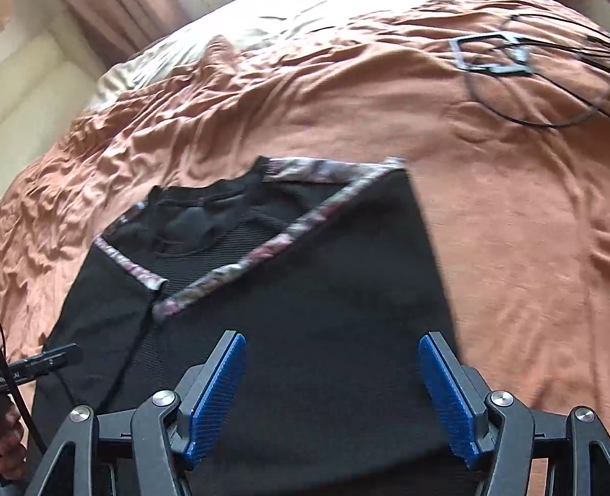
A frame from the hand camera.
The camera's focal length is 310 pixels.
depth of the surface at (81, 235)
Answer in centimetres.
The surface at (81, 235) sits about 53.9 centimeters away.
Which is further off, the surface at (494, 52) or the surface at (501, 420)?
The more distant is the surface at (494, 52).
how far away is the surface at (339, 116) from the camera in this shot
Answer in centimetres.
Around 33.7 centimeters.
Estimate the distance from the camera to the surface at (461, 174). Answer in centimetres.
It's 24.6 centimeters away.
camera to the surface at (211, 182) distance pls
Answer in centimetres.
The surface at (211, 182) sits about 38.4 centimeters away.
